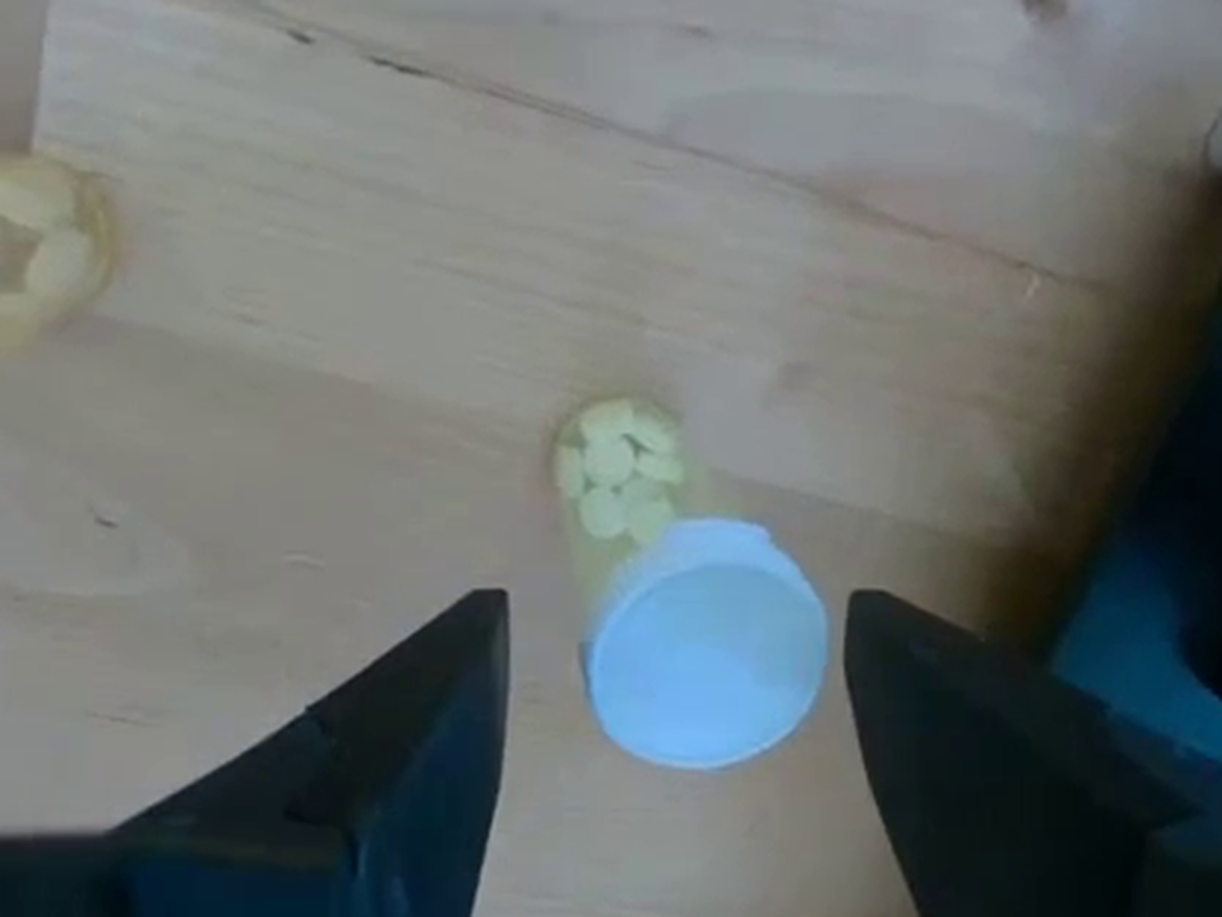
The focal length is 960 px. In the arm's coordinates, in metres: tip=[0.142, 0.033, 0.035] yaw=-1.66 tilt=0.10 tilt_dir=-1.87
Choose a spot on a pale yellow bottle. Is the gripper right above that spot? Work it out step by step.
Pale yellow bottle: at (698, 643)
Where the gripper would land: (694, 626)
Gap right in the image ≈ -0.002 m
Gap up in the image ≈ 0.006 m
Image right, in the arm's axes = (cos(yaw), sin(yaw)) = (cos(-1.66), sin(-1.66)) = (-0.089, -0.996)
Image up, in the arm's axes = (-sin(yaw), cos(yaw)) = (0.996, -0.089)
Move = gap right * image right + gap up * image up = -0.002 * (-0.089, -0.996) + 0.006 * (0.996, -0.089) = (0.006, 0.001) m
New position = tip + move = (0.142, 0.033) + (0.006, 0.001) = (0.148, 0.034) m
Distance to move = sqrt(0.006^2 + 0.001^2) = 0.006 m
Lined up (within 0.02 m)? 0.006 < 0.02, so yes
